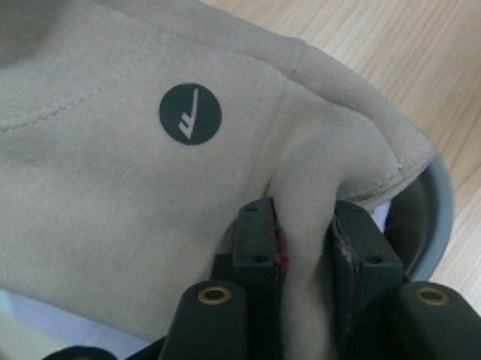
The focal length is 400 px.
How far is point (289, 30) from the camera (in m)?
0.26
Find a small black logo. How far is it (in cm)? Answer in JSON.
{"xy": [190, 111], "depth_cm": 13.5}
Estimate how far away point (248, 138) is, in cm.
13.0
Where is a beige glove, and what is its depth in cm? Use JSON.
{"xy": [89, 123], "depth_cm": 13.3}
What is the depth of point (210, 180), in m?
0.13
